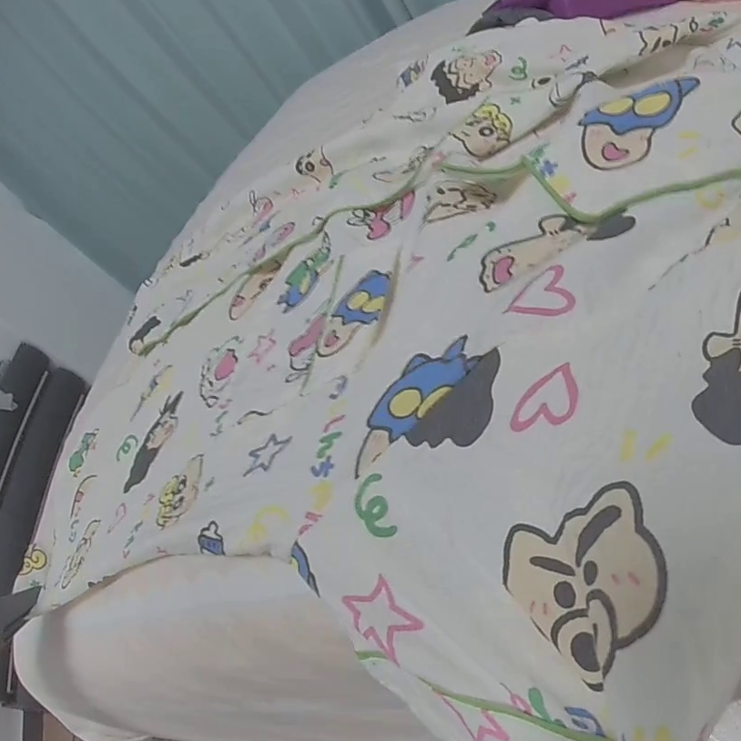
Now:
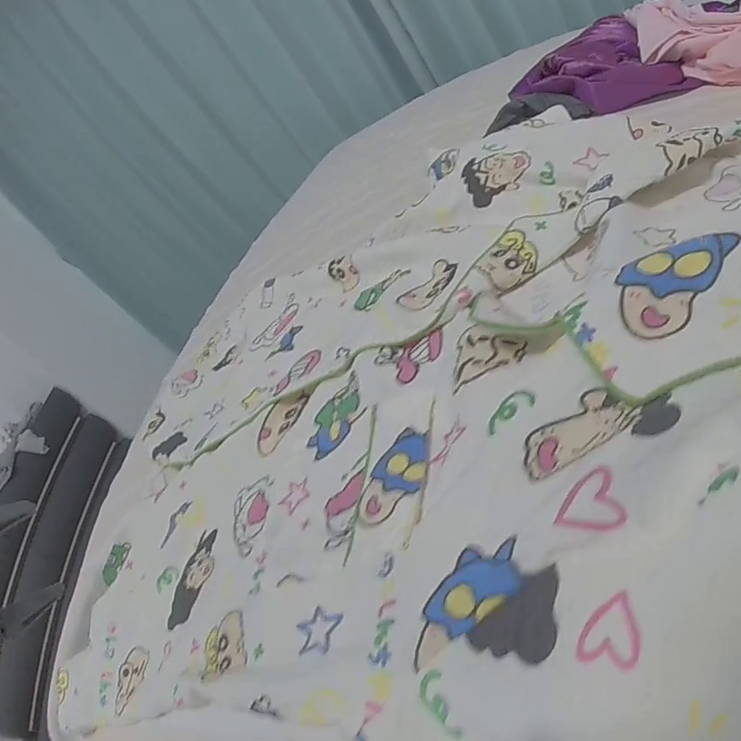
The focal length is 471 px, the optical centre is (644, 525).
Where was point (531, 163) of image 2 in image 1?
[502, 60]
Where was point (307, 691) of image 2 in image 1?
[250, 513]
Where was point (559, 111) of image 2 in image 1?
[532, 21]
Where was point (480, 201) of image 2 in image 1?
[451, 99]
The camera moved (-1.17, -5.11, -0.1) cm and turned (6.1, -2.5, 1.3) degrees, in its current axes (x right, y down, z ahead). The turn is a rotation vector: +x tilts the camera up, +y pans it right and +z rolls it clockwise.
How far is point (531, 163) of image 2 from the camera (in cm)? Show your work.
Match in image 1: (502, 60)
Lens distortion: too large to triangulate
Depth: about 28.0 cm
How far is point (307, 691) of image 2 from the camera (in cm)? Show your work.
Match in image 1: (250, 513)
Lens distortion: too large to triangulate
Depth: about 15.7 cm
